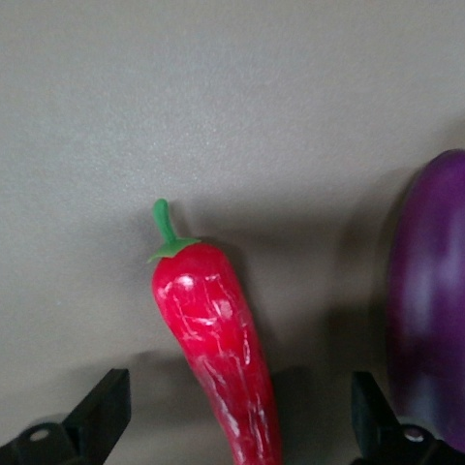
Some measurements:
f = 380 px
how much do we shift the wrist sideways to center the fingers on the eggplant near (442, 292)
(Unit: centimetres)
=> 7.3 centimetres right
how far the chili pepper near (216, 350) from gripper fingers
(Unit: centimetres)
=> 3.2 centimetres
